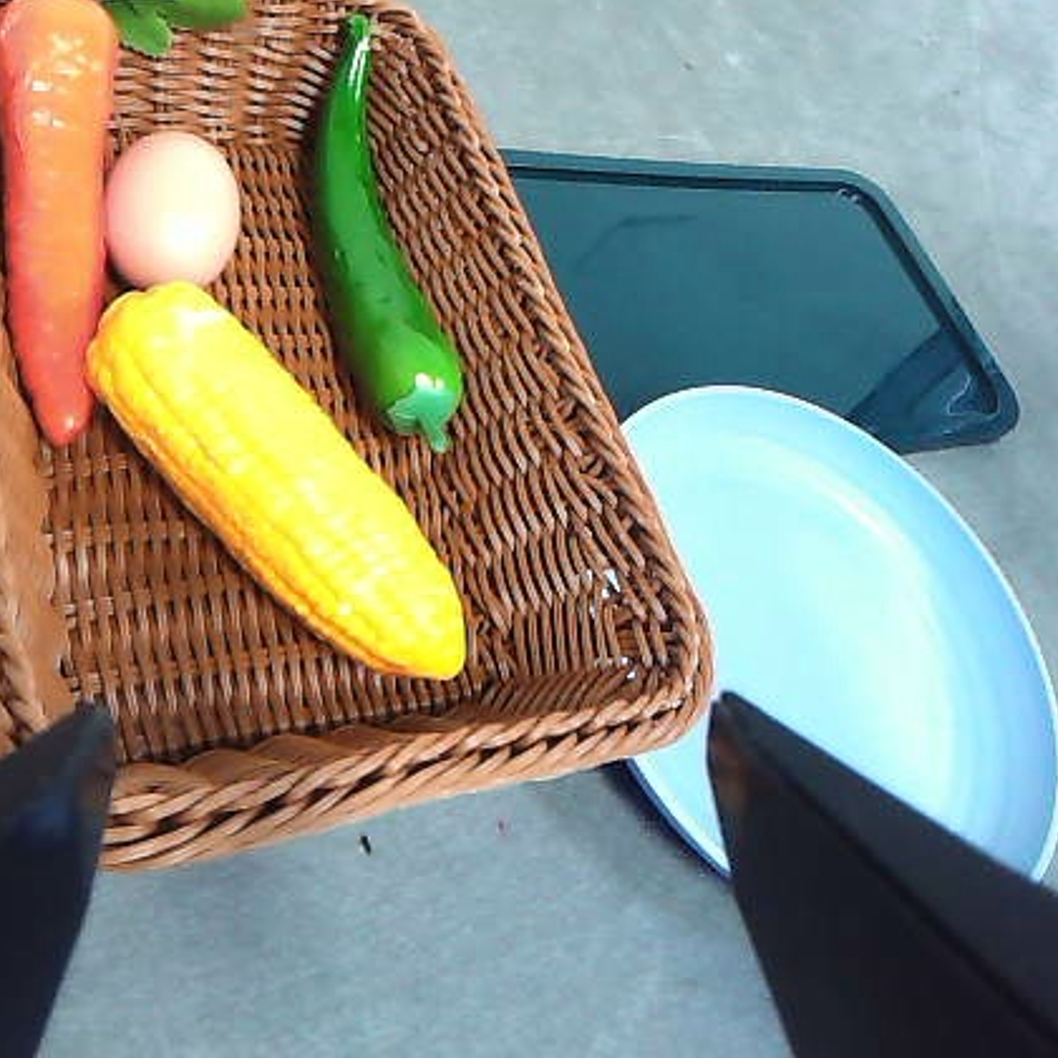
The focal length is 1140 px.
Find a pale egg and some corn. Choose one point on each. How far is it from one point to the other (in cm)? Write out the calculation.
Pale egg: pixel (172, 205), depth ~ 35.5 cm
Corn: pixel (273, 477), depth ~ 30.6 cm
Difference in the image plane ~ 9.1 cm
Depth difference = 35.5 - 30.6 = 4.9 cm
Total distance = sqrt(difference in the image plane**2 + depth difference**2) = sqrt(9.1**2 + 4.9**2) = 10.3 cm
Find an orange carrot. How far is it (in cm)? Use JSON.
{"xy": [51, 180], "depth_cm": 33.8}
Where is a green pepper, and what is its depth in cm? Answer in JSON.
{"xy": [379, 275], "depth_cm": 38.6}
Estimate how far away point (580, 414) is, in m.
0.359
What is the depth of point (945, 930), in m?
0.077
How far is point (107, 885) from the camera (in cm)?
29.0
